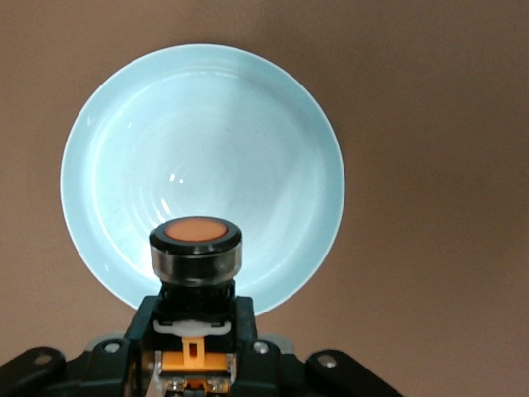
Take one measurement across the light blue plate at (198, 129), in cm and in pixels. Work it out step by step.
Physical span ≈ 18.2 cm
Opposite edges: (62, 169), (343, 185)
Span in pixels = sqrt((343 - 62)^2 + (185 - 169)^2) = 281 px
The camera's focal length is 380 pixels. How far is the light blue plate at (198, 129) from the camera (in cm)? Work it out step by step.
Depth = focal length * physical span / span in pixels = 380 * 18.2 / 281 = 24.6 cm
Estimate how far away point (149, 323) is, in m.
0.14
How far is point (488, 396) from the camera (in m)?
0.28
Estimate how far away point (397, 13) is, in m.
0.25
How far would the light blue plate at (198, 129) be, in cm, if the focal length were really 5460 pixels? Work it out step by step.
Depth = focal length * physical span / span in pixels = 5460 * 18.2 / 281 = 353.6 cm
